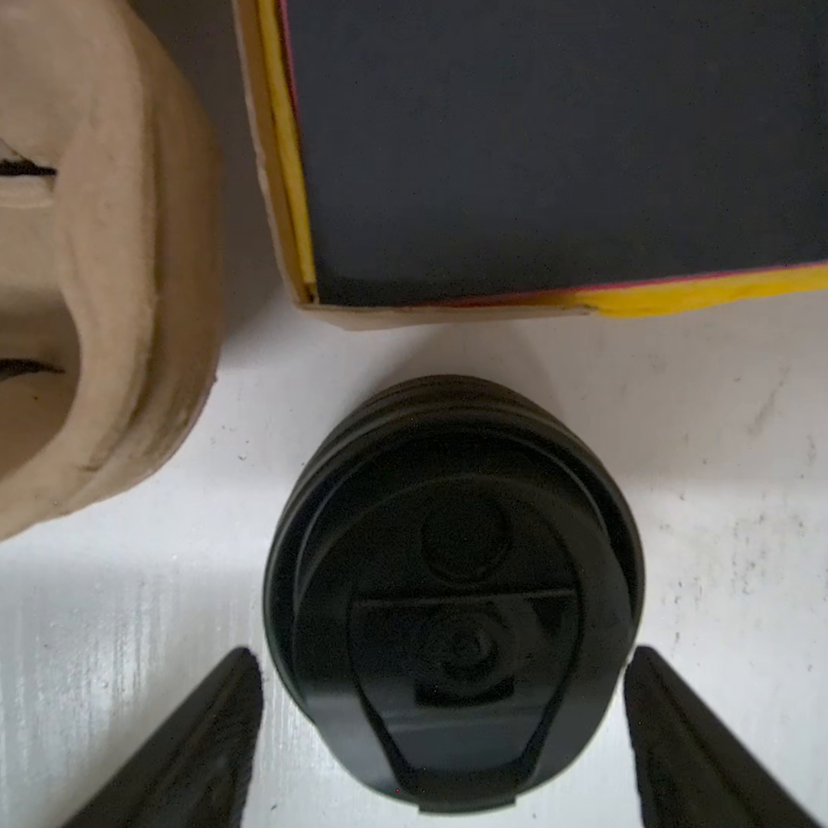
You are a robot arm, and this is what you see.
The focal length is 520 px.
### Looking at the image, how far left or right of the fingertips is the dark sheet @ (601, 110)?
A: 3.5 cm right
B: 3.5 cm left
A

### After going 4 cm forward, am I still short of the dark sheet @ (601, 110)?
A: Yes
B: No
A

### Say whether I should move up or down, in my camera's view, to point at the dark sheet @ (601, 110).
A: down
B: up
B

